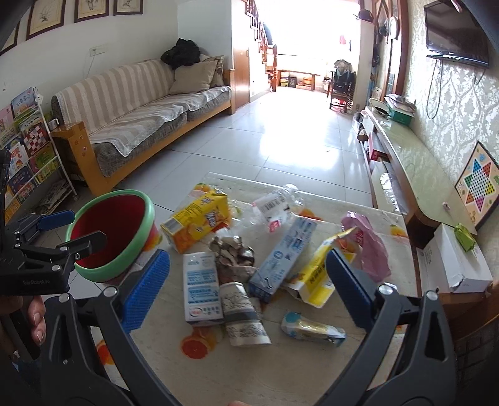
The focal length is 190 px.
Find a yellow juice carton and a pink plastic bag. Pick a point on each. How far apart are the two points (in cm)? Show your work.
Yellow juice carton: at (208, 213), depth ≈ 33.5 cm
Pink plastic bag: at (375, 255), depth ≈ 26.4 cm
Offset in the image plane ≈ 29.5 cm
Depth offset = 33.5 - 26.4 = 7.1 cm
Total distance = √(offset in the image plane² + depth offset²) = √(29.5² + 7.1²) = 30.3 cm
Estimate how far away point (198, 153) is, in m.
1.487
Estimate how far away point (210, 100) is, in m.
1.685
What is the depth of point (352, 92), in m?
2.366
